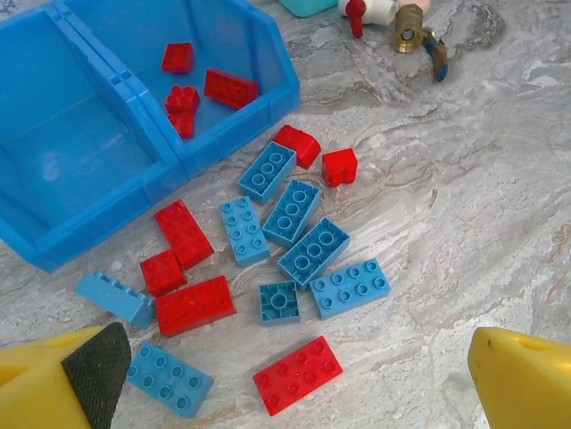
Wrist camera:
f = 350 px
Compared with the brass fitting, is the red lego located at (312,365) farther from the camera or closer to it?
closer
In the photo, is the brass fitting right or left of the red lego located at (312,365)?
right
Looking at this image, is the red rectangular plastic brick located at (189,243) placed to the right or the left of the brass fitting?
left
Within the camera frame, is the brass fitting situated up or down from the red rectangular plastic brick located at (189,243)?
up
